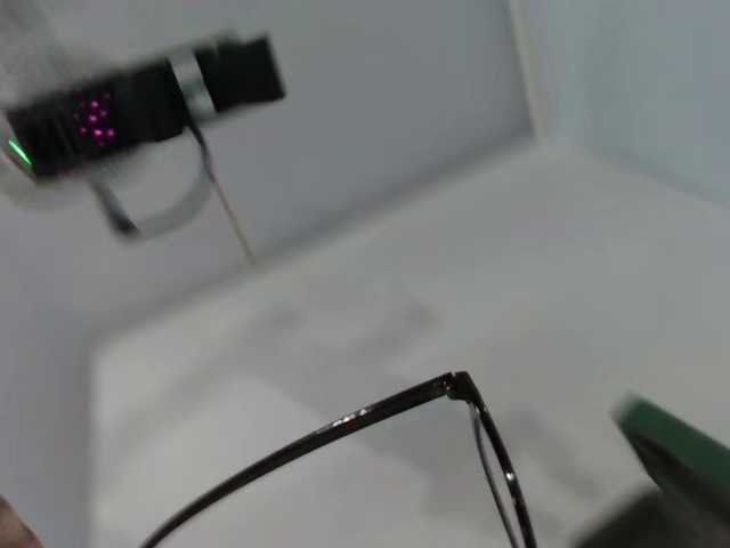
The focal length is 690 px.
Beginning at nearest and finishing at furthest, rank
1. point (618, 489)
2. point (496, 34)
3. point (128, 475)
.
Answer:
1. point (618, 489)
2. point (128, 475)
3. point (496, 34)

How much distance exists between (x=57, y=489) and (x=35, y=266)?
25.3 cm

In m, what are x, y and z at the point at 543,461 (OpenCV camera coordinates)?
(0.119, 0.130, 0.486)

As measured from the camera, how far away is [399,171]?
82.9 cm

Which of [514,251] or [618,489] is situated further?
[514,251]

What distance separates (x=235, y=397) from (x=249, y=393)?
1.4 cm

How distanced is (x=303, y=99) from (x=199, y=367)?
308mm

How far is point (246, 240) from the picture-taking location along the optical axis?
0.799 m

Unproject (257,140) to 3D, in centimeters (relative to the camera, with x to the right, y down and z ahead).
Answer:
(-12.6, -14.7, 75.7)

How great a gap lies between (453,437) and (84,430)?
48.7cm

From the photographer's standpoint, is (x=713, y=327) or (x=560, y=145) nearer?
(x=713, y=327)

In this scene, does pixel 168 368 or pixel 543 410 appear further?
pixel 168 368

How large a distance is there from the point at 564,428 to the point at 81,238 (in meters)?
0.522

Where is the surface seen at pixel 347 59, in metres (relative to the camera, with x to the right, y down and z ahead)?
(-0.028, -0.235, 0.755)

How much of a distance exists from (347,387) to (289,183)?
275 mm

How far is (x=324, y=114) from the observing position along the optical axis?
0.771 meters

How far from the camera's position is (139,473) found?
0.611 meters

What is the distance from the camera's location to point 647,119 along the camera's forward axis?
70.6 centimetres

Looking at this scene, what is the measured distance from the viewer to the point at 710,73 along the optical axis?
2.015 ft

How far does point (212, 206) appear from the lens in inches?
30.31

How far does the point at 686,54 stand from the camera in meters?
0.629

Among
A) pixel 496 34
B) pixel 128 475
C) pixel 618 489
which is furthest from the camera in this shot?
pixel 496 34

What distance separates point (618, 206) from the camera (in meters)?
0.736
